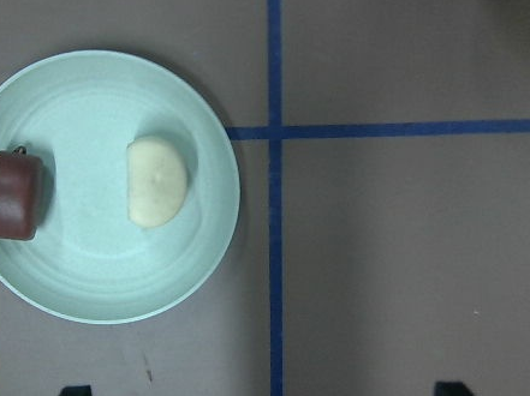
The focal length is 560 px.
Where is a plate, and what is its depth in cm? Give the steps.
Location: (97, 310)
Edges: (89, 323), (110, 52)
Apparent span = sqrt((110 - 89)^2 + (323 - 52)^2) = 272 px
Actual span ≈ 20.0 cm
Distance = focal length * actual span / apparent span = 560 * 20.0 / 272 = 41.2 cm
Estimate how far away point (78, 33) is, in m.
0.405
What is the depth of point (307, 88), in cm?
41.4
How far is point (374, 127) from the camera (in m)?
0.420
